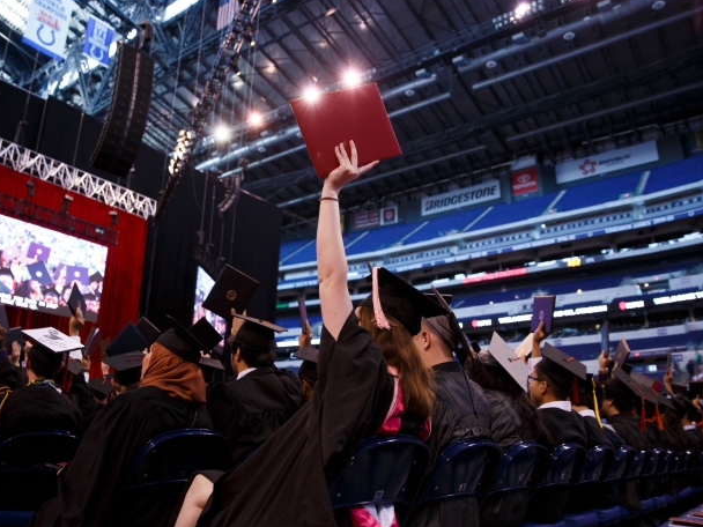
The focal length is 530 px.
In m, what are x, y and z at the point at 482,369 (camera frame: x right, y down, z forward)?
(0.71, 0.58, 2.93)

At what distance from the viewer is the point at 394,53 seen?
17.3 metres

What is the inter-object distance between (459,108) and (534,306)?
1808 centimetres

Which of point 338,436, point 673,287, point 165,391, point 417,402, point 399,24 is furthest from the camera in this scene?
point 673,287

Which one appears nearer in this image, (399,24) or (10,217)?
(10,217)

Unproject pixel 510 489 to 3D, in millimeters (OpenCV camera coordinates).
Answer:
(616, 878, 2098)

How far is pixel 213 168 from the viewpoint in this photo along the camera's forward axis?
70.5 ft

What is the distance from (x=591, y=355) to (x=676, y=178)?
8820 millimetres

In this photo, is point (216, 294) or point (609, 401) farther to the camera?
point (609, 401)

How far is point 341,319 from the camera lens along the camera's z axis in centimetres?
132

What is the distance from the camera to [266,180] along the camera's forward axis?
77.7 ft

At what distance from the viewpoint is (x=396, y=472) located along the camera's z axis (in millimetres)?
1447

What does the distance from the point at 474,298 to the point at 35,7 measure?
24.3 meters

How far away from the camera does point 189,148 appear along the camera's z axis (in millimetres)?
11256

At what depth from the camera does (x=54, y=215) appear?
10754 mm

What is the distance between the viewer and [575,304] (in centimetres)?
2637

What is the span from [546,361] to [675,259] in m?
26.1

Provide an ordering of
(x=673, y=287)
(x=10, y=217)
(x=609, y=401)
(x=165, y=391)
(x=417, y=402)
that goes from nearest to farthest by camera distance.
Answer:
(x=417, y=402)
(x=165, y=391)
(x=609, y=401)
(x=10, y=217)
(x=673, y=287)

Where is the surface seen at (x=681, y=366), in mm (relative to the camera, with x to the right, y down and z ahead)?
(13439, 4214, 22224)

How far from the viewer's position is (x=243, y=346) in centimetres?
282

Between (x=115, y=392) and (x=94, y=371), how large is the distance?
5.05 meters

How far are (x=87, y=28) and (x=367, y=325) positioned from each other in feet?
42.6

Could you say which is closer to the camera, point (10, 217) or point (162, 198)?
point (10, 217)
